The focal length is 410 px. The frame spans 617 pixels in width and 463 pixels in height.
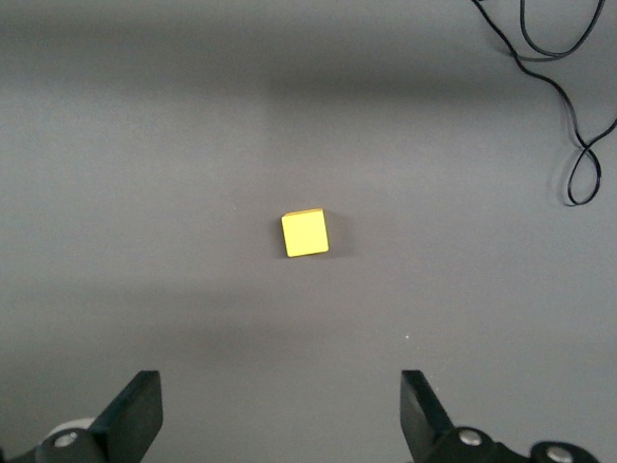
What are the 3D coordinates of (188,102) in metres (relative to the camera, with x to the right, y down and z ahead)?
(-0.156, -0.169, 0.531)

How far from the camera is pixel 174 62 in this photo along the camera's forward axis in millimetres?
526

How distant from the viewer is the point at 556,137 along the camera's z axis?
522 mm

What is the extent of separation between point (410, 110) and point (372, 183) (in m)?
0.103

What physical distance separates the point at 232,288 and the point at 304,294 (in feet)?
0.324

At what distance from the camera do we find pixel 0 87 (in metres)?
0.536

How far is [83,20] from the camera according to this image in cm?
52.4

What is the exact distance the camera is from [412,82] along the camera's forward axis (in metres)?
0.521

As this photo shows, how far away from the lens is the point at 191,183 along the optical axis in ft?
1.780

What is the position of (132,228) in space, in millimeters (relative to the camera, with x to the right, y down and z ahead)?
(-240, -4, 552)

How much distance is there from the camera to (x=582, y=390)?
1.831 feet

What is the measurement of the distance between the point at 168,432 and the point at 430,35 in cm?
65.0

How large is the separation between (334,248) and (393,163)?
0.443ft

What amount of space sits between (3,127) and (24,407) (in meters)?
0.405

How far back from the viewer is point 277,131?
1.745 feet

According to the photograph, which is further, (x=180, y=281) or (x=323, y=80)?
(x=180, y=281)

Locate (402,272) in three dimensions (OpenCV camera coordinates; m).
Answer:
(0.124, 0.054, 0.547)

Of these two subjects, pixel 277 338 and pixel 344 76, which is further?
pixel 277 338

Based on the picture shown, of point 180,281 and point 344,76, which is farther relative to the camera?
point 180,281

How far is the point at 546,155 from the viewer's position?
52.5cm

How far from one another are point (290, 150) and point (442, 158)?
0.196m
